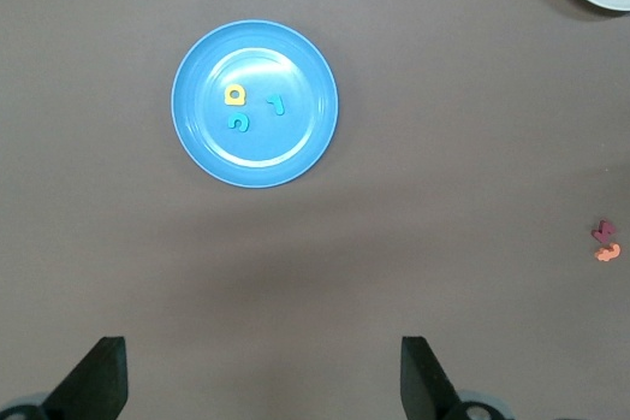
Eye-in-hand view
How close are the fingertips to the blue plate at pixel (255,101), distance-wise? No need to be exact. 43 cm.
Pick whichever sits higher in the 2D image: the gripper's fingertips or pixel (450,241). Pixel (450,241).
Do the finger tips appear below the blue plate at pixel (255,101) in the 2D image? Yes.
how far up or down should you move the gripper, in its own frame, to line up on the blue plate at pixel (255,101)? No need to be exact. 11 cm up.
